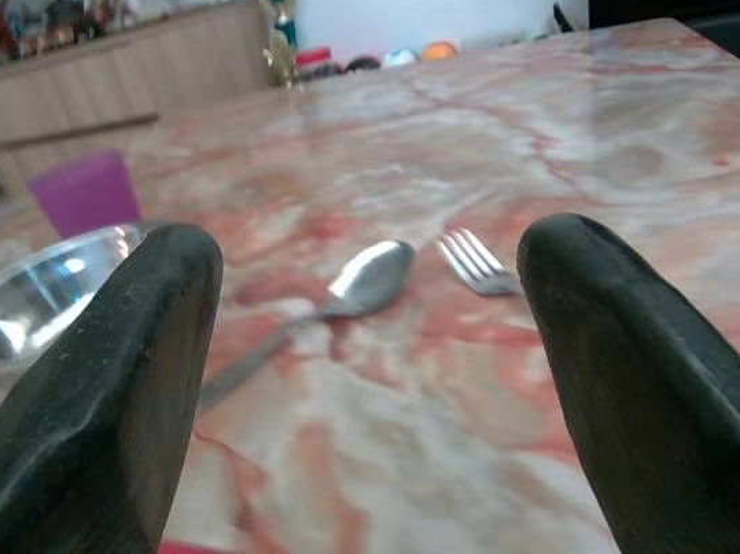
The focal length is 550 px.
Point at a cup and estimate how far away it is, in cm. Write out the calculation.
Pixel: (84, 196)
Endpoints: (42, 210), (131, 182)
Apparent span = sqrt((131 - 42)^2 + (210 - 182)^2) = 93 px
Real span: about 6.5 cm
Distance = focal length * real span / apparent span = 550 * 6.5 / 93 = 38.4 cm
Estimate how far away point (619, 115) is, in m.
0.465
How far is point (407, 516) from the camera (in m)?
0.177
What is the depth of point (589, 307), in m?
0.077
